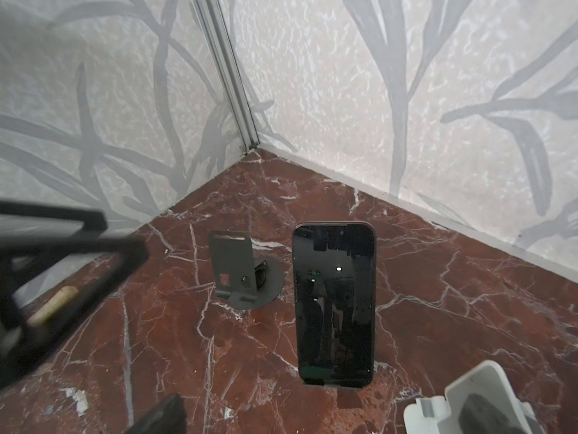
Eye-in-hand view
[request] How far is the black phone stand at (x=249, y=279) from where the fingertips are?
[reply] 10.3 inches
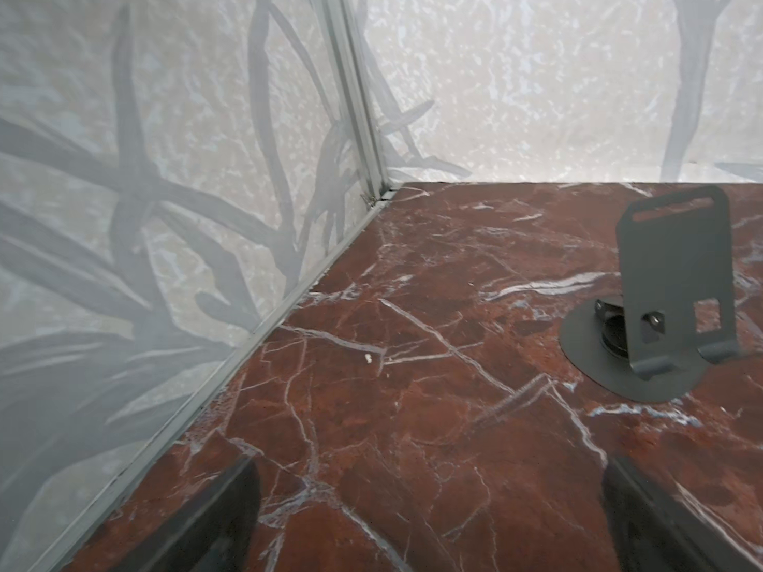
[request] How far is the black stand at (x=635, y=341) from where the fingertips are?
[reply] 5.3 inches
